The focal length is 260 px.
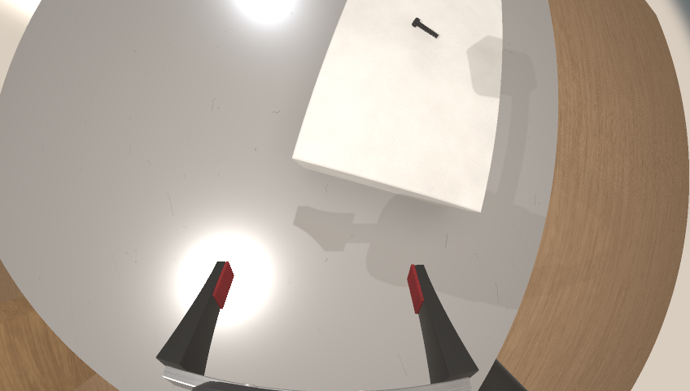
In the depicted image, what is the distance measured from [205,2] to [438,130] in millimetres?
261

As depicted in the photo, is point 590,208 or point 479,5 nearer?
point 479,5

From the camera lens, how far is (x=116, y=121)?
186 millimetres

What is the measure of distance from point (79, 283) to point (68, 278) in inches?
1.17

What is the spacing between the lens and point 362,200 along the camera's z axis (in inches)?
7.56

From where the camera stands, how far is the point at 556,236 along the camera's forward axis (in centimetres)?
105.7

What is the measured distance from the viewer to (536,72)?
0.197 m

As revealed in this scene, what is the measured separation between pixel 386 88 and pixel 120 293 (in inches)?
12.25

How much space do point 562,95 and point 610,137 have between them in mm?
586

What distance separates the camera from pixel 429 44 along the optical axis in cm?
13.9

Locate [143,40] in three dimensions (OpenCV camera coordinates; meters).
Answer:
(-0.221, -0.170, 0.186)

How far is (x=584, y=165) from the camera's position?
1.064 metres

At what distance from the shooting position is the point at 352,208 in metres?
0.192

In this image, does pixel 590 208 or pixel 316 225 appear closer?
pixel 316 225

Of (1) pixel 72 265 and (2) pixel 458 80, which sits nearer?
(2) pixel 458 80

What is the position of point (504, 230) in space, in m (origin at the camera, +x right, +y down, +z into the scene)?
(0.140, 0.031, 0.195)

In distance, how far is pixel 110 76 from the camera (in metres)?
0.185
